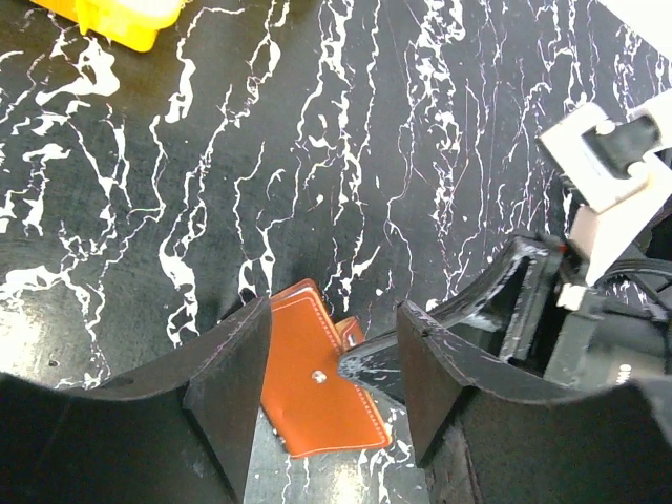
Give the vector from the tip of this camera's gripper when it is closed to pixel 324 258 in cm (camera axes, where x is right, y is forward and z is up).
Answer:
(-0.8, 17.3, 1.7)

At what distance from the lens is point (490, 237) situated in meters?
0.412

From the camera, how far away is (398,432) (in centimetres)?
32.9

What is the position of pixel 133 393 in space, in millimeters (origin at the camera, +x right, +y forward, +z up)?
(-31, 62, -21)

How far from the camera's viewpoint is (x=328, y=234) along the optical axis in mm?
327

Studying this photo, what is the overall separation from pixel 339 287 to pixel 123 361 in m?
0.158

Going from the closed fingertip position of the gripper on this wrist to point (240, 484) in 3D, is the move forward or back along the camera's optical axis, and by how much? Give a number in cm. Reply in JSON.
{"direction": "back", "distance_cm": 4.0}

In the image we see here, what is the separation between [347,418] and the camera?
0.787 feet

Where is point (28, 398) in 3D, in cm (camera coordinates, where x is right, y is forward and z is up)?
(-2.9, 3.8, -1.3)

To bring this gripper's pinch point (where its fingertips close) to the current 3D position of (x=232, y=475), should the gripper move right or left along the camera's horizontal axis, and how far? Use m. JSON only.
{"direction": "left", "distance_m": 0.024}

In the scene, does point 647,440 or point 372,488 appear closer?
point 647,440

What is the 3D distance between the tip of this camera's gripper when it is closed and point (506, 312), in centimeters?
8.0

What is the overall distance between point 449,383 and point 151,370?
0.059m

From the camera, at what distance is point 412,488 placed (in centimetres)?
32.6

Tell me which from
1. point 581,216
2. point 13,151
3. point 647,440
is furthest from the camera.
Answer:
point 13,151

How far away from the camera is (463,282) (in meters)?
0.385

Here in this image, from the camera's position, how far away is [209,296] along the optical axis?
278mm

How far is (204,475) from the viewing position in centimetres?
7.8

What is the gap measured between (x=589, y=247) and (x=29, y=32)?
0.335 meters

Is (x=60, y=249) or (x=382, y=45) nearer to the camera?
(x=60, y=249)

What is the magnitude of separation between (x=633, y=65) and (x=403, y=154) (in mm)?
493

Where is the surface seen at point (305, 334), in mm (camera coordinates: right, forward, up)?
(-18, 233, -45)

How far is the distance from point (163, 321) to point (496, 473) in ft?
0.794

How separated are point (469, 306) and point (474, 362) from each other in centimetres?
9.8

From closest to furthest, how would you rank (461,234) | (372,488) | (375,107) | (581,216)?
(581,216) → (372,488) → (375,107) → (461,234)

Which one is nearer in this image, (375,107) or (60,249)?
(60,249)

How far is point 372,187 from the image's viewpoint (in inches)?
13.94
